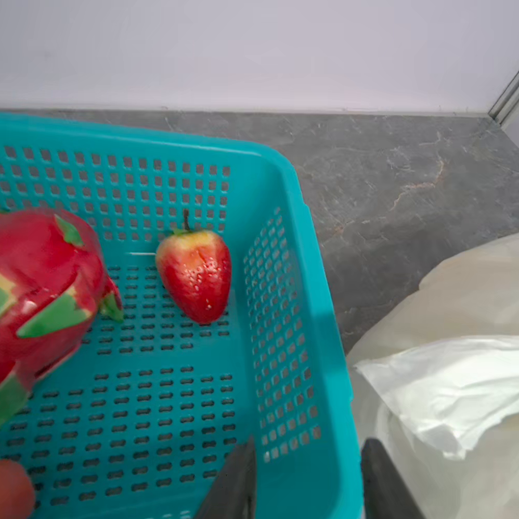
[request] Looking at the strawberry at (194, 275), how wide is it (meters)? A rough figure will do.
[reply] approx. 0.05 meters
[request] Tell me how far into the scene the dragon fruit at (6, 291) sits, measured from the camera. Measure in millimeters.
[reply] approx. 190 millimeters
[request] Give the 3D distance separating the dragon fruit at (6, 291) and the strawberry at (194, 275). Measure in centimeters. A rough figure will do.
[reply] approx. 12 centimeters
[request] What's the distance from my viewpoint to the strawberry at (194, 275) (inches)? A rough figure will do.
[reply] approx. 11 inches
